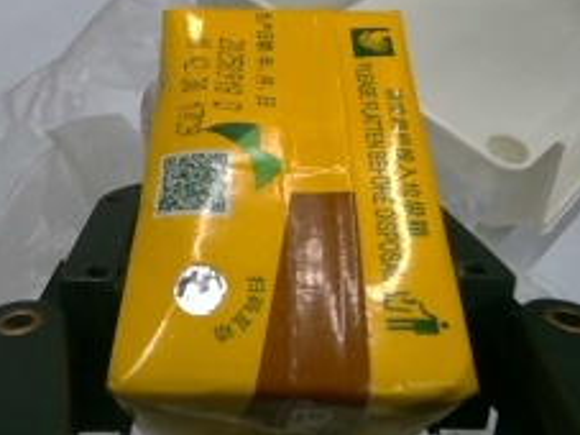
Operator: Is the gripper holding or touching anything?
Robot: A yellow carton sits right up against the black gripper, but it's not clear whether it is gripped.
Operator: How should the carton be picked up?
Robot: Gently by its sides, without squeezing hard.
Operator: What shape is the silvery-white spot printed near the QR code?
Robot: It is round.
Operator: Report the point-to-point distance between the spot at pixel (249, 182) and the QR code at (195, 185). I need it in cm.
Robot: Going straight from the spot at pixel (249, 182) to the QR code at (195, 185) covers 0.7 centimetres.
